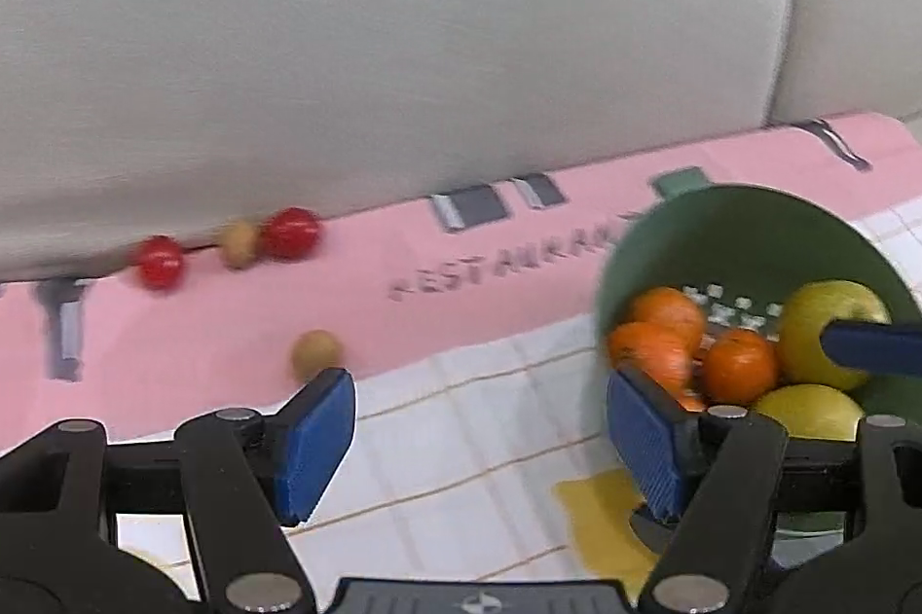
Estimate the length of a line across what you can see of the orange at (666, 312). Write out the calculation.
Actual size: about 4.0 cm
Edge pixels: (638, 297), (703, 332)
Apparent size = sqrt((703 - 638)^2 + (332 - 297)^2) = 74 px
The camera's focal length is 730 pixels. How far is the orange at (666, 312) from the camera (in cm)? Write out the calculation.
Distance = focal length * actual size / apparent size = 730 * 4.0 / 74 = 39.5 cm
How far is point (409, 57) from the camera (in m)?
0.430
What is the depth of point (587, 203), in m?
0.483
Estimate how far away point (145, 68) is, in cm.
36.8
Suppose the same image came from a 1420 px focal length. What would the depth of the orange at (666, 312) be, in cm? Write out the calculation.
Distance = focal length * actual size / apparent size = 1420 * 4.0 / 74 = 76.8 cm
